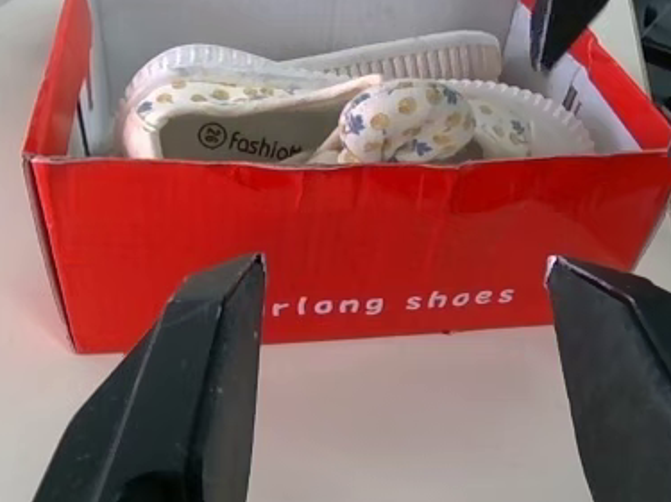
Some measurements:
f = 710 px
- Find the distance between pixel (x=401, y=159) and the camera. [inches]
- roughly 8.4 in
- Which is closer: pixel (x=79, y=31), pixel (x=58, y=227)?
- pixel (x=58, y=227)
- Which has the lower depth value, pixel (x=197, y=343) or pixel (x=287, y=9)?
- pixel (x=197, y=343)
- What depth does the camera see pixel (x=52, y=179) at? [inches]
- roughly 7.1 in
- Need depth of pixel (x=176, y=84) from the camera. [inches]
- roughly 9.2 in
- Roughly how far is pixel (x=52, y=179) from pixel (x=79, y=31) in the actual scene? [inches]
- roughly 4.3 in
- Report the point-to-point distance between pixel (x=401, y=159) and pixel (x=176, y=84). [inches]
- roughly 3.2 in
- Between pixel (x=58, y=227) and pixel (x=197, y=343), what's the distance? [inches]
- roughly 5.3 in
